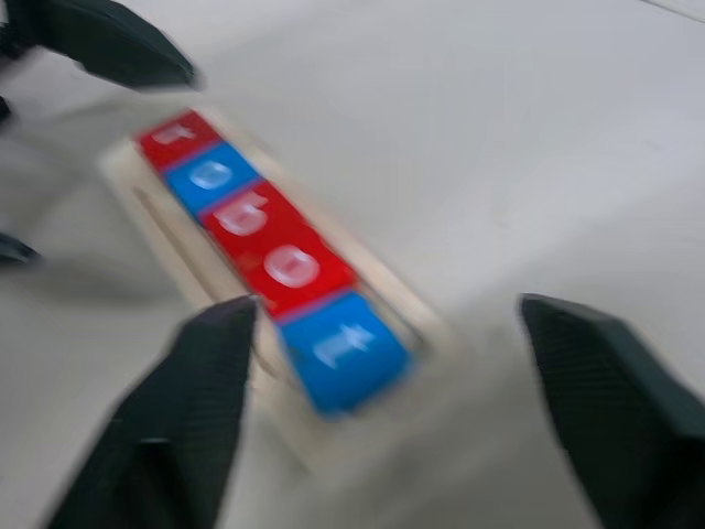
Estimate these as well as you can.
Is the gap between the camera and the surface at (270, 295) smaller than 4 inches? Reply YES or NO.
NO.
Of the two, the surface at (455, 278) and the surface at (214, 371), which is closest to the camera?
The surface at (214, 371).
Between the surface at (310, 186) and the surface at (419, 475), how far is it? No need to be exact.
5 inches.
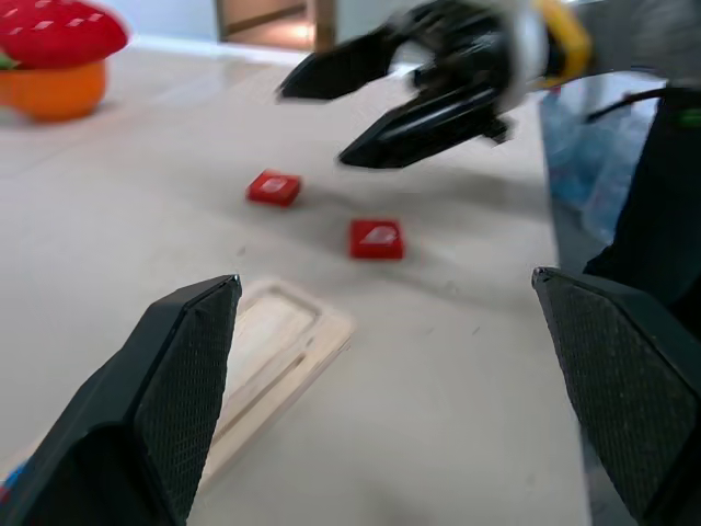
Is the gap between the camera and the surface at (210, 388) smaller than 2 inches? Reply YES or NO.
NO.
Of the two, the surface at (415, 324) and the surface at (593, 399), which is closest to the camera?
The surface at (593, 399).
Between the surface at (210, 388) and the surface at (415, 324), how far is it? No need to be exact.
6 inches.
